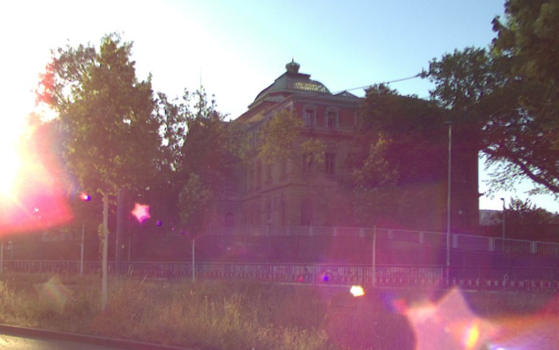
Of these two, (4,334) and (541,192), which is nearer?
(4,334)

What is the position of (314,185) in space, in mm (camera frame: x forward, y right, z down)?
(55241, 3131, 940)

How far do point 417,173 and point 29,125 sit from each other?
37434mm

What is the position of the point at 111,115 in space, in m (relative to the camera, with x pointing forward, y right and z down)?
(13.30, -3.87, -1.34)

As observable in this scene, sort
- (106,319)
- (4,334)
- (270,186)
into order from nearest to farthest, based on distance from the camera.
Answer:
(4,334) → (106,319) → (270,186)

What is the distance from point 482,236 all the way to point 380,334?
149ft

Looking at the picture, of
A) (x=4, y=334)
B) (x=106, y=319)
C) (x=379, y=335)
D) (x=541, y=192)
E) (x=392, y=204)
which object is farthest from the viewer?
(x=541, y=192)

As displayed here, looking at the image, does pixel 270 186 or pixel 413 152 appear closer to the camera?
pixel 413 152

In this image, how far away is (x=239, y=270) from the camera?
4595 centimetres

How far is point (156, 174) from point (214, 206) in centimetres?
1734

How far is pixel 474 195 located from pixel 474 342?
71.3 m

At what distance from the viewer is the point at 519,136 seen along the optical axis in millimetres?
55595

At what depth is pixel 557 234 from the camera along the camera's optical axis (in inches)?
2032

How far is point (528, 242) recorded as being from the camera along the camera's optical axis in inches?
1627

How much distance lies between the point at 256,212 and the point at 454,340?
228ft

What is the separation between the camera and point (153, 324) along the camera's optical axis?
10808 mm

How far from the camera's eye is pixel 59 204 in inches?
2257

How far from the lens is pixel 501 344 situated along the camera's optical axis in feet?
27.6

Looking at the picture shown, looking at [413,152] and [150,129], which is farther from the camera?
[413,152]

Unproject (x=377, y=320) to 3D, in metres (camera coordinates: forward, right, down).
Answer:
(9.81, 1.60, 2.35)

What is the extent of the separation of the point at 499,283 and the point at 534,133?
28730 mm

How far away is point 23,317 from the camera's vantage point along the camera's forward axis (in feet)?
42.8

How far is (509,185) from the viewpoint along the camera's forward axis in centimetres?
7087
